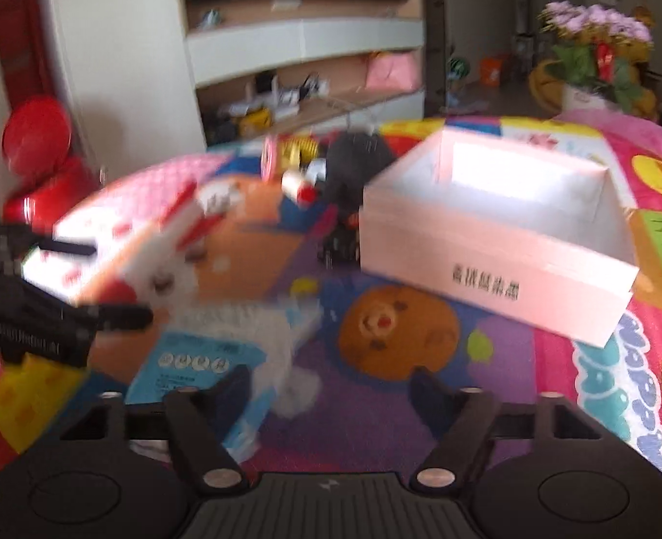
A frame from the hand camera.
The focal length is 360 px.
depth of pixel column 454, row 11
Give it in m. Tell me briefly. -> The depth is 2.70 m.
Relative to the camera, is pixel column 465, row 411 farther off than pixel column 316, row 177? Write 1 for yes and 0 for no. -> 0
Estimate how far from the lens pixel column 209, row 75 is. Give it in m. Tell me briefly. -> Close to 1.17 m.
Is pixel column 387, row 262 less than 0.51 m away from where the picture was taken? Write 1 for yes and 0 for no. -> 1
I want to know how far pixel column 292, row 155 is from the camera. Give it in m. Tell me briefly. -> Close to 0.43 m.
